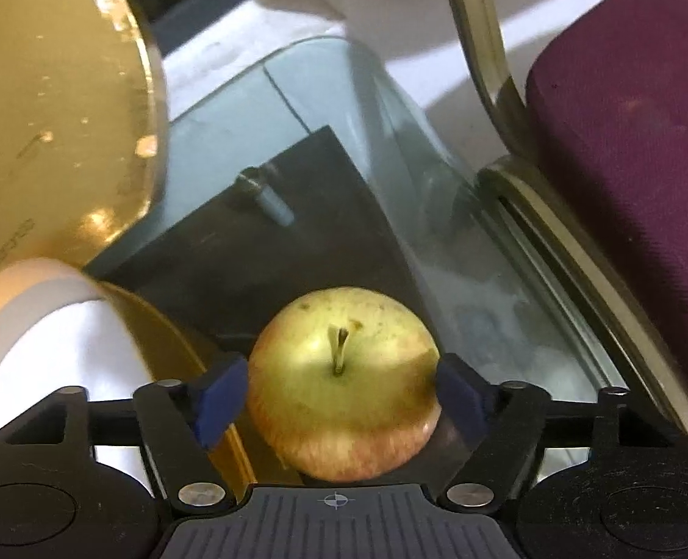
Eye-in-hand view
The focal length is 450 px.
whether the point at (224,96) is farther from the viewer than the point at (19,284)
Write 1 for yes and 0 for no.
=> 1
In this picture, how far from the camera is the box at pixel (185,351) in inches? Answer in a sentence.
=> The distance between the camera and the box at pixel (185,351) comes out to 8.0 inches.
the apple at pixel (344,381) further than 3.1 inches from cam
Write 1 for yes and 0 for no.
=> 1
